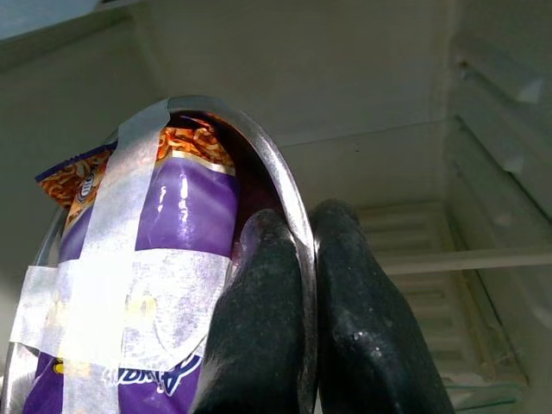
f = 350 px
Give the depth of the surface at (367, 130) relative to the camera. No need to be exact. 427 mm
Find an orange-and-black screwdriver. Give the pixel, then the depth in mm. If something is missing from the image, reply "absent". absent
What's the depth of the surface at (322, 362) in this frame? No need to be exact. 65 mm
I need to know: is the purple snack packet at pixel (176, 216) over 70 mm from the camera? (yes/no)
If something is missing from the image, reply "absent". Yes
